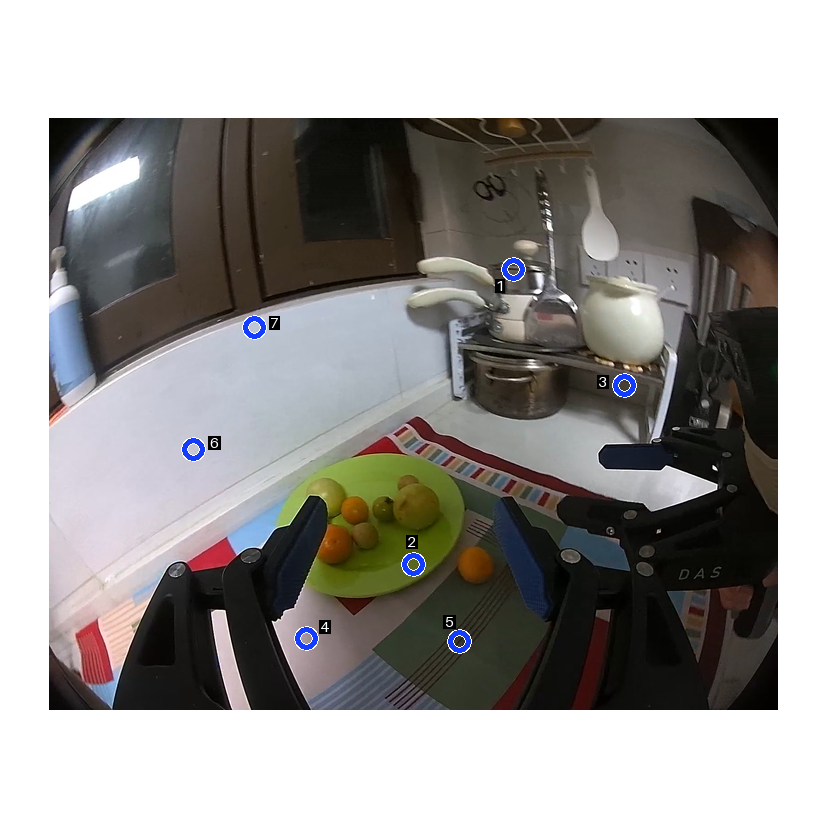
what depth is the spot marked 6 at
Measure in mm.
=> around 252 mm
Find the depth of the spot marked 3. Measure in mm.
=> around 482 mm
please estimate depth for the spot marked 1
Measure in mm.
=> around 398 mm
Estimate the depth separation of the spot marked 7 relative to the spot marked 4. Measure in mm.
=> around 88 mm
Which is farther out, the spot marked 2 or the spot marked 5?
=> the spot marked 2
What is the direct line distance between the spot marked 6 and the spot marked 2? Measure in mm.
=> around 275 mm
